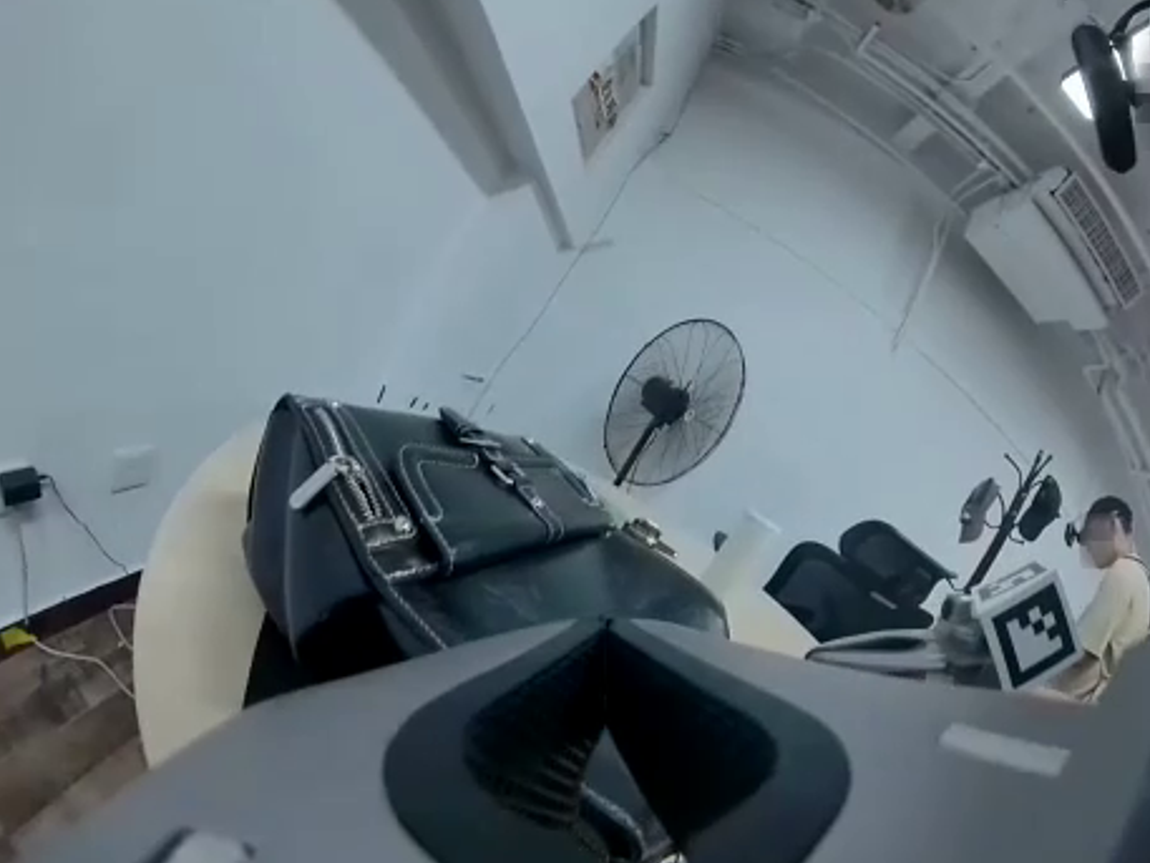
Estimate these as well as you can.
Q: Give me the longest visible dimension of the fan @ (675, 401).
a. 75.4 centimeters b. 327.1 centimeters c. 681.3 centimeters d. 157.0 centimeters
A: a
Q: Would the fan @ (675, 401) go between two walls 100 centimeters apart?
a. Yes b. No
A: a
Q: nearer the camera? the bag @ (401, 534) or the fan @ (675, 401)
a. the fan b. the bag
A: b
